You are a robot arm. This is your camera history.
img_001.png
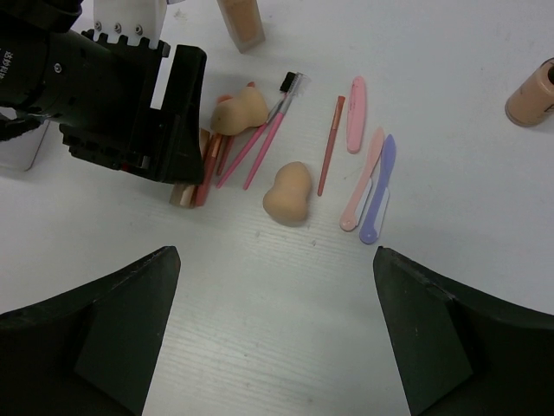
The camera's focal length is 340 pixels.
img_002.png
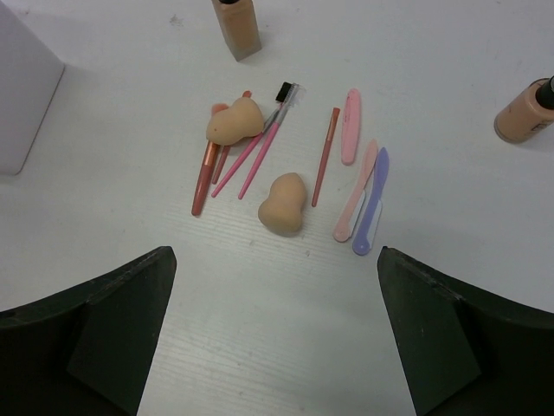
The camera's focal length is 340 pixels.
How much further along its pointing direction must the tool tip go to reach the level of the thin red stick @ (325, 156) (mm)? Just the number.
172
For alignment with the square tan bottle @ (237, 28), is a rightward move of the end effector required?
no
